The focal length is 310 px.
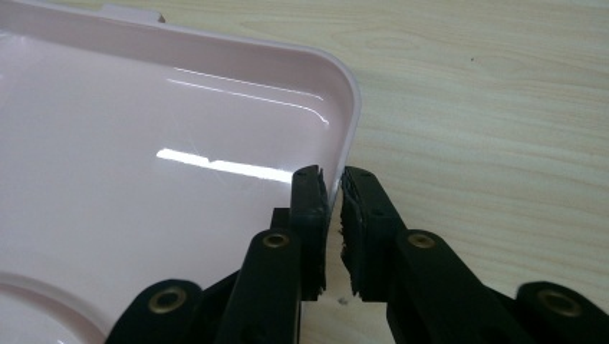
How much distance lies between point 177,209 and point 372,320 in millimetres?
137

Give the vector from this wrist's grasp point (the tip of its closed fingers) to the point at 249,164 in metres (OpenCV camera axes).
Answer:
(-0.040, -0.011, 0.065)

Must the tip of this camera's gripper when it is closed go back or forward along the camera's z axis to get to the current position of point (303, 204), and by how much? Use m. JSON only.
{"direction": "back", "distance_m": 0.027}

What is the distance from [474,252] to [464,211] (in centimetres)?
2.6

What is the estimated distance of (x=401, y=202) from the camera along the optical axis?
0.670ft

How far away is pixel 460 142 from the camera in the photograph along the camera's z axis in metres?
0.205

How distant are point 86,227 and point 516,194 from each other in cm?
26.2

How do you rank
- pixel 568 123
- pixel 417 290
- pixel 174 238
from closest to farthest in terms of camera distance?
pixel 417 290, pixel 174 238, pixel 568 123

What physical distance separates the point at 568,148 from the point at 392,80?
0.384 feet

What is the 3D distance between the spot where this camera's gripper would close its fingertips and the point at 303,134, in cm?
6.9

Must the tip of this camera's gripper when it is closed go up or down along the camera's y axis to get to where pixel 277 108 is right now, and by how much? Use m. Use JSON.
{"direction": "up", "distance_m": 0.043}

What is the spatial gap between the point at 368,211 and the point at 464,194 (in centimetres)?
14.7

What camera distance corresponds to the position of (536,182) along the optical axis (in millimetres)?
194

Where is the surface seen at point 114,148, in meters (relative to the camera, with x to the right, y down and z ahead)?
(-0.115, -0.014, 0.188)

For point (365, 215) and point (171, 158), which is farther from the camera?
point (171, 158)

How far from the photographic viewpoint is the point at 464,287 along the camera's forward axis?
0.058m

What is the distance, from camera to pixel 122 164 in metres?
0.186

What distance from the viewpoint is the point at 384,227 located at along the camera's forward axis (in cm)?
7.7

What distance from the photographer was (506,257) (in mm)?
190

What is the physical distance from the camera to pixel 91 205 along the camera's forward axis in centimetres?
18.4

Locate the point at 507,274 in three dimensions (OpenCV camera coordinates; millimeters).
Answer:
(124, 63, 188)

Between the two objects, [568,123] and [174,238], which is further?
[568,123]

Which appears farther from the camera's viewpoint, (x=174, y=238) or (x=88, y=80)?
(x=88, y=80)

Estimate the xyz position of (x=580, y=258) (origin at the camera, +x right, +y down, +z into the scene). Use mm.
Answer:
(164, 52, 183)

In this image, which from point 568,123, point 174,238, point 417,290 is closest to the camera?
point 417,290

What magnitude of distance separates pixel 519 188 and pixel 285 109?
15.4cm

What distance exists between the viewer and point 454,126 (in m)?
0.207
